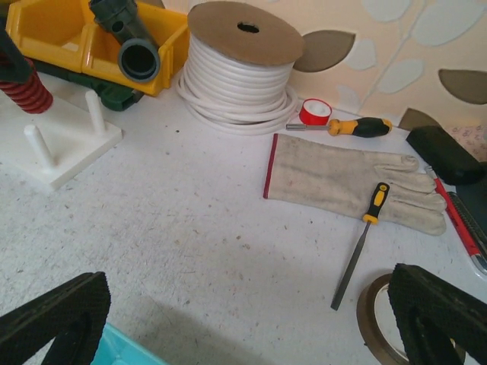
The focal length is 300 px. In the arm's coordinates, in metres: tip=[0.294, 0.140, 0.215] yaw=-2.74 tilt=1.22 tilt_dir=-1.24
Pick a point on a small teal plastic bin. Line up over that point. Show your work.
Small teal plastic bin: at (117, 350)
Spot straight below the gripper: below the image
Gap right in the image ≈ -0.070 m
Gap up in the image ≈ 0.016 m
Image right, in the arm's axes = (cos(yaw), sin(yaw)) = (cos(-2.74), sin(-2.74)) = (-0.920, -0.391)
Image up, in the arm's axes = (-sin(yaw), cos(yaw)) = (0.391, -0.920)
Move = gap right × image right + gap up × image up = -0.070 × (-0.920, -0.391) + 0.016 × (0.391, -0.920) = (0.071, 0.013) m
New position = tip + move = (0.294, 0.140) + (0.071, 0.013) = (0.365, 0.153) m
Length of the move = √(0.071² + 0.013²) = 0.072 m
Lined up before moving (within 0.02 m)? 0.072 ≥ 0.02, so no
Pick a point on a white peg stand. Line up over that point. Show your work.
White peg stand: at (41, 144)
Spot straight below the gripper: below the image
Gap right in the image ≈ -0.195 m
Gap up in the image ≈ 0.195 m
Image right, in the arm's axes = (cos(yaw), sin(yaw)) = (cos(-2.74), sin(-2.74)) = (-0.920, -0.391)
Image up, in the arm's axes = (-sin(yaw), cos(yaw)) = (0.391, -0.920)
Move = gap right × image right + gap up × image up = -0.195 × (-0.920, -0.391) + 0.195 × (0.391, -0.920) = (0.256, -0.103) m
New position = tip + move = (0.294, 0.140) + (0.256, -0.103) = (0.550, 0.037) m
Length of the move = √(0.256² + (-0.103)²) = 0.276 m
Lined up before moving (within 0.02 m)? 0.276 ≥ 0.02, so no
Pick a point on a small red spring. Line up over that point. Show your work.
Small red spring: at (31, 95)
Spot straight below the gripper: below the image
Gap right in the image ≈ -0.179 m
Gap up in the image ≈ 0.189 m
Image right, in the arm's axes = (cos(yaw), sin(yaw)) = (cos(-2.74), sin(-2.74)) = (-0.920, -0.391)
Image up, in the arm's axes = (-sin(yaw), cos(yaw)) = (0.391, -0.920)
Move = gap right × image right + gap up × image up = -0.179 × (-0.920, -0.391) + 0.189 × (0.391, -0.920) = (0.239, -0.104) m
New position = tip + move = (0.294, 0.140) + (0.239, -0.104) = (0.533, 0.036) m
Length of the move = √(0.239² + (-0.104)²) = 0.261 m
Lined up before moving (within 0.02 m)? 0.261 ≥ 0.02, so no
